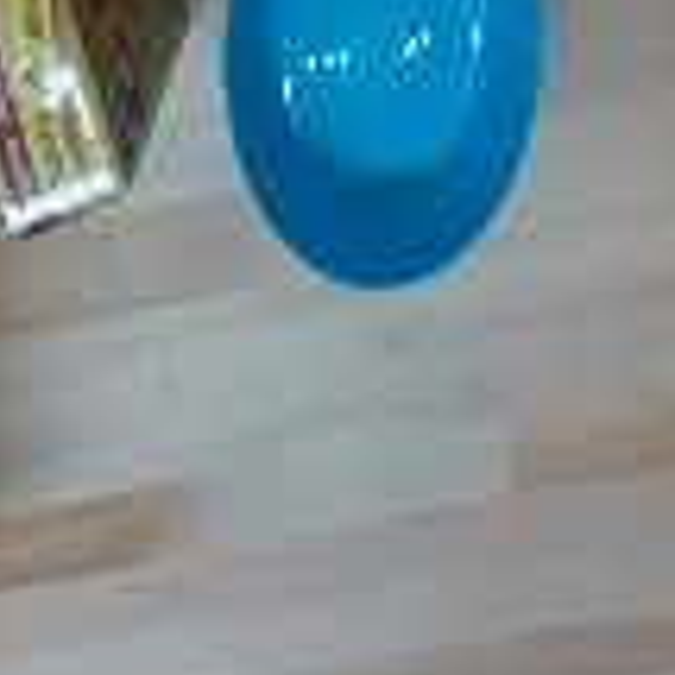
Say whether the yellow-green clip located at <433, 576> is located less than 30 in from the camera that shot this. Not found.
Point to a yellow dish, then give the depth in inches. Not visible.
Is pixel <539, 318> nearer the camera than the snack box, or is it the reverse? snack box
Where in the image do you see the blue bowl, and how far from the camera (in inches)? <381, 104>, 14.1 in
